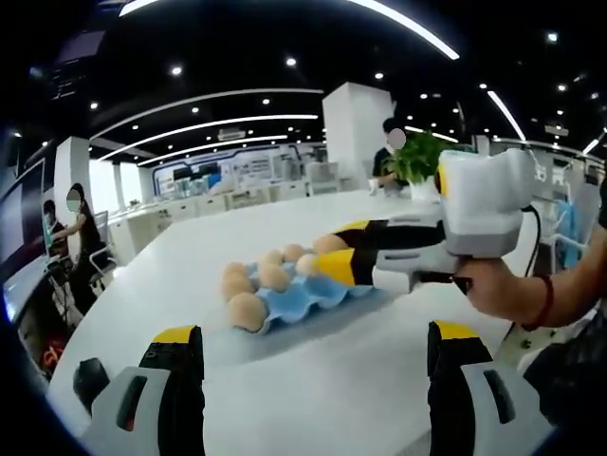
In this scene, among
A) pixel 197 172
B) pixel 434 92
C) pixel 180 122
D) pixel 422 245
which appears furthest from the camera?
pixel 197 172

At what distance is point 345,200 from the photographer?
3.397ft

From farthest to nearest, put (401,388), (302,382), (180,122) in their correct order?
1. (180,122)
2. (302,382)
3. (401,388)

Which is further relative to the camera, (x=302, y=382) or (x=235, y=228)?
(x=235, y=228)

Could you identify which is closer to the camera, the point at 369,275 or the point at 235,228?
the point at 369,275

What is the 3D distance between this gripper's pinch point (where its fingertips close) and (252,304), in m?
0.089

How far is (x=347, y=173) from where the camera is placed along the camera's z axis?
377.4cm

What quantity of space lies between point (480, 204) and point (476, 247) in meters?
0.030

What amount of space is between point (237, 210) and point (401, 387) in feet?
3.548

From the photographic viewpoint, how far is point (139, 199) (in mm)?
4150

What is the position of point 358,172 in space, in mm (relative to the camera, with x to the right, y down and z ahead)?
(845, -1097, 3527)

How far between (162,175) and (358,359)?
6822 mm

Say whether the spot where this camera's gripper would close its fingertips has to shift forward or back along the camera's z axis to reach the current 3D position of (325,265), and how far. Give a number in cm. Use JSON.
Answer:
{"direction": "forward", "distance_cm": 5.9}

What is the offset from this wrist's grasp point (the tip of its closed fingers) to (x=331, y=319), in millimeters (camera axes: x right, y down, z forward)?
(26, 54, 101)

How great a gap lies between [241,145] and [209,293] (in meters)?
6.005

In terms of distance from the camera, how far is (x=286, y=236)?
1.837 ft

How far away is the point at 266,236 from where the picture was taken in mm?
577

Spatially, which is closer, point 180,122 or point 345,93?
point 345,93

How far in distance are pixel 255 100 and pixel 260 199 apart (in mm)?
2672

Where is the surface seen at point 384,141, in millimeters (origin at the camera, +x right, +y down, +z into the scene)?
(1444, -1812, 3542)

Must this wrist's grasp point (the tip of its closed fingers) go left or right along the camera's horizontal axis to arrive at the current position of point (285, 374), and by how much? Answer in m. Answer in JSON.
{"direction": "left", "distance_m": 0.022}

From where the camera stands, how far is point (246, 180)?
3429 mm

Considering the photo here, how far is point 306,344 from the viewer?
191mm

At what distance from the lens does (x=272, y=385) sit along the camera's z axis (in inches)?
5.56

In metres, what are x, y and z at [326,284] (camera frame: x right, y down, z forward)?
(0.019, 0.066, 0.252)

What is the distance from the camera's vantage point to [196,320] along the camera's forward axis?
8.96 inches

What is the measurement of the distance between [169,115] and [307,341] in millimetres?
5347
